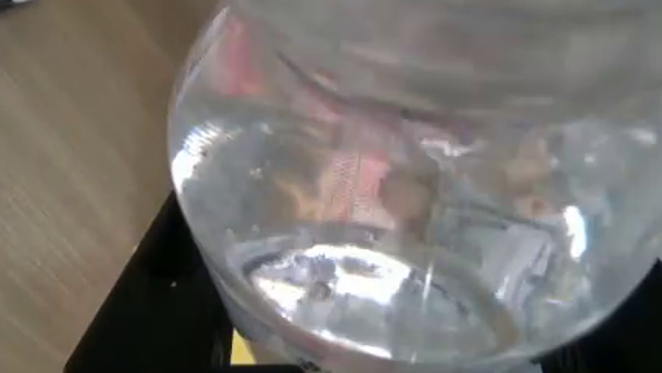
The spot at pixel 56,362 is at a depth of 35.5 cm.
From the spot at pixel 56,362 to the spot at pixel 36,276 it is 6.1 cm.
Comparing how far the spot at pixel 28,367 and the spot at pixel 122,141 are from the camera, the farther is the spot at pixel 122,141.
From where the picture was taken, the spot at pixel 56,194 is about 37.1 cm away.
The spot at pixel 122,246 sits 40.1 cm from the camera.
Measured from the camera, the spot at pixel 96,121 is 40.3 cm away.
